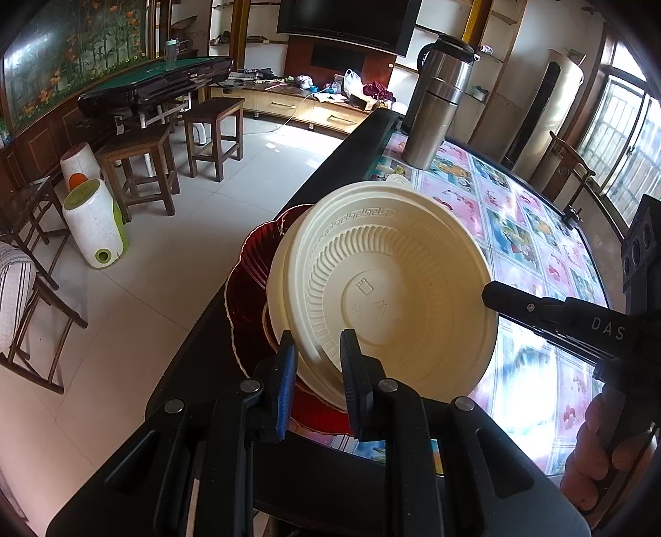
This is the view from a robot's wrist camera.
the cream bowl at 384,281 camera depth (millimeters) ... 174
estimated 3D distance, the steel thermos at 438,103 to the cream bowl at 384,281 (millimeters) ... 370
direct distance the red plate at 248,281–the spot at pixel 359,89 (millimeters) ... 2393
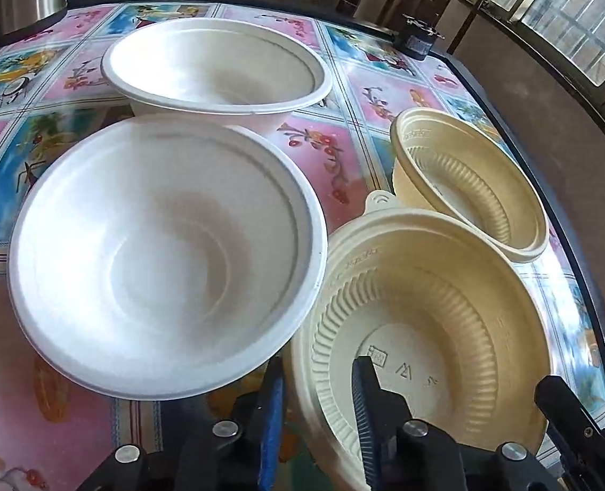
the smaller-looking cream bowl at 469,182 camera depth (millimeters) ... 258
estimated 3D distance, the spot at pixel 149,164 to the spot at pixel 405,52 (millimeters) ... 466
direct distance the smaller-looking cream bowl at 469,182–the spot at pixel 383,43 (millimeters) ... 333
